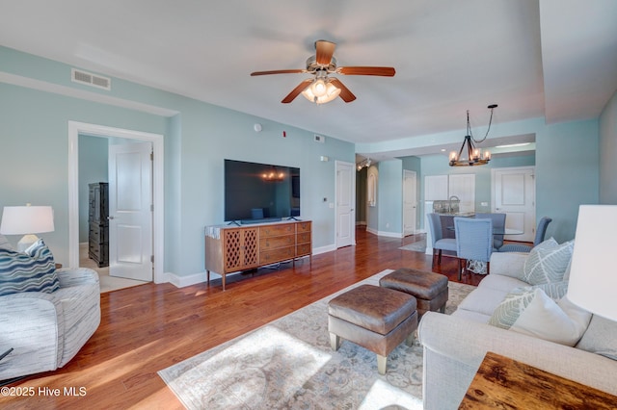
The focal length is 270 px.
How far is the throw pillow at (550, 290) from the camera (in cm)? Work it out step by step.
Endpoints: (534, 287), (568, 283)
Physical size: about 22.2 cm
Size in pixels = sqrt((568 - 534)^2 + (287 - 283)^2) = 34 px
Depth = focal length * physical size / size in pixels = 270 * 22.2 / 34 = 176.3 cm
